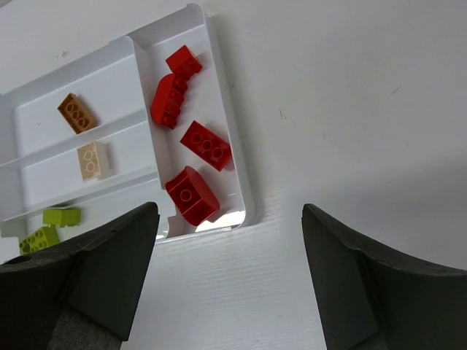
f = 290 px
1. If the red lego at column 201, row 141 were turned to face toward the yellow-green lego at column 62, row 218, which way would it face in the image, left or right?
left
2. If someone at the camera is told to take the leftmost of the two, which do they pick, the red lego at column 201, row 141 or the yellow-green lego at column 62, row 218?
the yellow-green lego
